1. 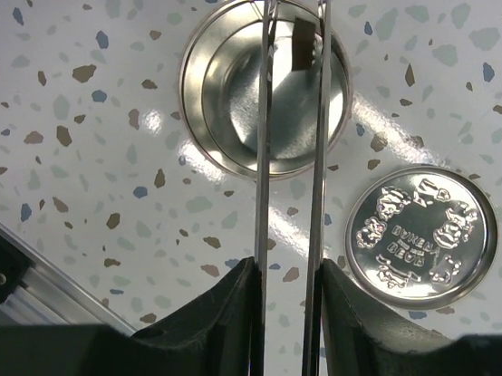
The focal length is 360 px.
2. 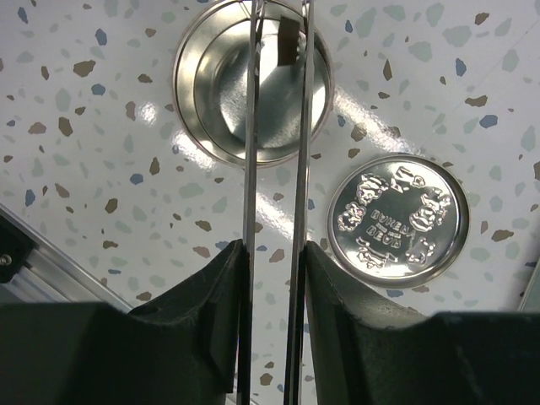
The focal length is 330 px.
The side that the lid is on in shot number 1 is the right.
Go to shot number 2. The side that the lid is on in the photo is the right.
